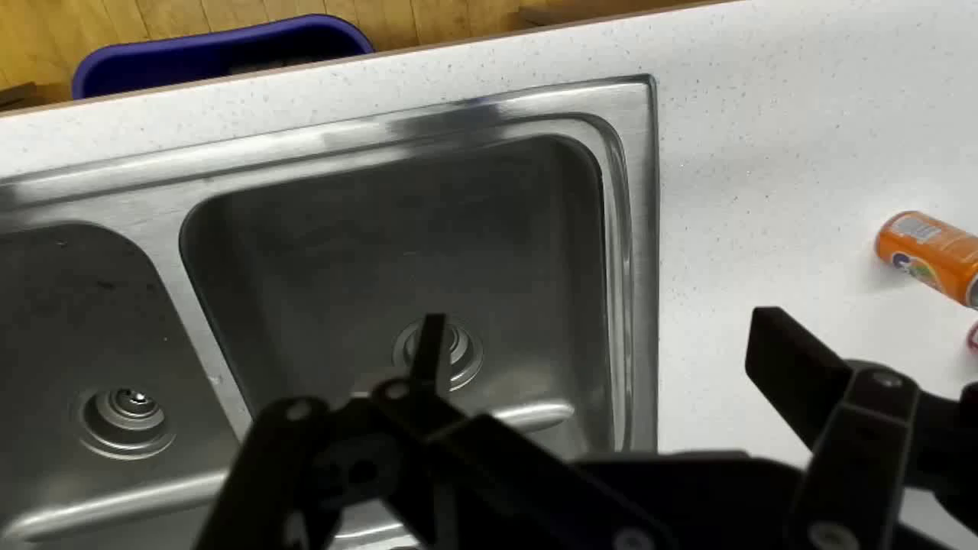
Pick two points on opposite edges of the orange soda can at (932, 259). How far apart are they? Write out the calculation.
Actual size ~ 5.5 cm
Opposite edges: (922, 281), (950, 225)
Size in the image = sqrt((950 - 922)**2 + (281 - 225)**2) = 63 px
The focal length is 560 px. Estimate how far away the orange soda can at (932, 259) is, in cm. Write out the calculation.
Distance = focal length * actual size / size in the image = 560 * 5.5 / 63 = 48.9 cm
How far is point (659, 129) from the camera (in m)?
0.469
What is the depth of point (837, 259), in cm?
56.3
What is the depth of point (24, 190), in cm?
41.0
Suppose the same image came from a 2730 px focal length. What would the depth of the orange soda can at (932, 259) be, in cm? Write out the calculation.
Distance = focal length * actual size / size in the image = 2730 * 5.5 / 63 = 238.3 cm
